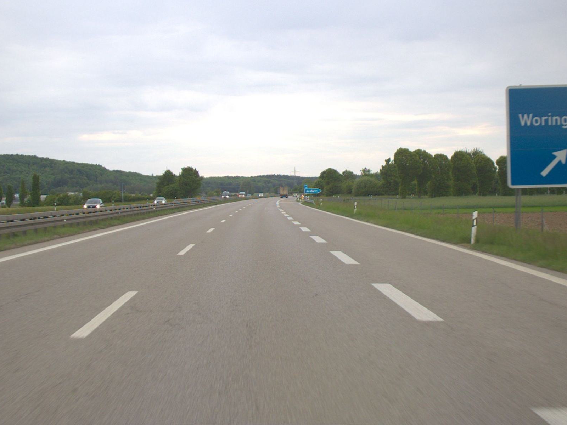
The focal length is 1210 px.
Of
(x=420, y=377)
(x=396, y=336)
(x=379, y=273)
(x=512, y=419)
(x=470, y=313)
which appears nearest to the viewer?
(x=512, y=419)

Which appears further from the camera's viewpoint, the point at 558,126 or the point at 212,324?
the point at 558,126

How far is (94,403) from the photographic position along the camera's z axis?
29.2 feet

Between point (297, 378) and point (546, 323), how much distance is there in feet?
17.6

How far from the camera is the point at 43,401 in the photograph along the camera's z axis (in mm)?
8952

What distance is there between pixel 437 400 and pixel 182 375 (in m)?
2.31

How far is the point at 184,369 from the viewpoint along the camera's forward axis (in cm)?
1063

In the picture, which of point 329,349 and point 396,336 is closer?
point 329,349

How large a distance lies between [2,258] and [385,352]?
18214 mm

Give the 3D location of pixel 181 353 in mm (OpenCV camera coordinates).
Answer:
(-978, 1351, 11680)

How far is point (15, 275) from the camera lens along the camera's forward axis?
22577mm

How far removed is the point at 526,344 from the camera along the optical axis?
41.2 feet

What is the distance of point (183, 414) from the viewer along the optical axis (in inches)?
333

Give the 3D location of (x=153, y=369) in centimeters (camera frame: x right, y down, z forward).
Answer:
(-114, 137, 1061)

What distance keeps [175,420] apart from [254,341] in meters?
4.37

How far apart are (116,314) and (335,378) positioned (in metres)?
5.83

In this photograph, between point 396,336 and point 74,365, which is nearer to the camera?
point 74,365

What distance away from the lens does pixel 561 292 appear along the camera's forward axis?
19.3 metres

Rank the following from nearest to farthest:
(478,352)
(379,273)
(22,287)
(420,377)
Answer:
1. (420,377)
2. (478,352)
3. (22,287)
4. (379,273)

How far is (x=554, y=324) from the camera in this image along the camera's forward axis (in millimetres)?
14403

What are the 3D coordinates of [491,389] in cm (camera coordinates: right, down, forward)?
(164, 138, 959)

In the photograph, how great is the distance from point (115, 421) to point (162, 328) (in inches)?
219

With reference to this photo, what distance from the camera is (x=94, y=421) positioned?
810 centimetres
